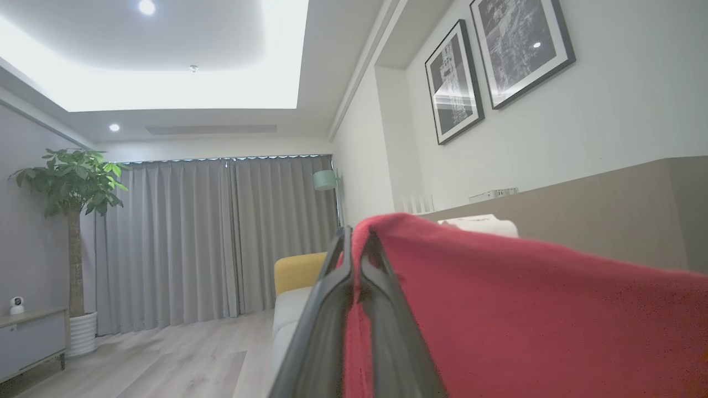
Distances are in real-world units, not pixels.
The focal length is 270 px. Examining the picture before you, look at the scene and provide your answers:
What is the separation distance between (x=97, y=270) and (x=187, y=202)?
50.98 inches

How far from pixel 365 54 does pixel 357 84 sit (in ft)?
1.29

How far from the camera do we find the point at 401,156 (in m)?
2.17

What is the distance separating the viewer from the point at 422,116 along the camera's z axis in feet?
6.96

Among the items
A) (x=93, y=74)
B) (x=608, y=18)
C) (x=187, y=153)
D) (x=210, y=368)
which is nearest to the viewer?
(x=608, y=18)

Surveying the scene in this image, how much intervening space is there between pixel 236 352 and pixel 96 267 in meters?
2.41

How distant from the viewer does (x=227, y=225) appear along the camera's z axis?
356.5 centimetres

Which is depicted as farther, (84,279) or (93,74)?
(84,279)

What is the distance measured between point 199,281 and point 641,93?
408.9cm

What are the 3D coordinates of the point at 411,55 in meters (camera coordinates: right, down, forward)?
(0.459, -1.256, 2.143)

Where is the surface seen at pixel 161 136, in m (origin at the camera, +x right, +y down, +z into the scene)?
(-2.545, -0.989, 3.507)

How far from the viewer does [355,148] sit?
2951mm

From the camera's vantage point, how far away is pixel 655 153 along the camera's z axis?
0.81 metres

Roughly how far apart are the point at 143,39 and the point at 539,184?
2953 mm

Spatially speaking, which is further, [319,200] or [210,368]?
[319,200]

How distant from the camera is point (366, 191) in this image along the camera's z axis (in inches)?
106.89

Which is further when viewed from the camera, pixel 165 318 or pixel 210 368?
pixel 165 318

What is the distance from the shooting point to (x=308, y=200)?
3.94 meters

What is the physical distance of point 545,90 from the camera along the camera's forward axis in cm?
115.2

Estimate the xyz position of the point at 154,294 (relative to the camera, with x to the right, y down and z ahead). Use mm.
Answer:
(-2466, 1034, 3257)

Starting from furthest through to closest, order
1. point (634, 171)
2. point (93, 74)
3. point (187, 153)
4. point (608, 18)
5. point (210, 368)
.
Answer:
point (187, 153) → point (93, 74) → point (210, 368) → point (608, 18) → point (634, 171)

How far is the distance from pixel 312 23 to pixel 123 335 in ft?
12.53

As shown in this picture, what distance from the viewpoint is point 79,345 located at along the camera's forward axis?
2.34 meters
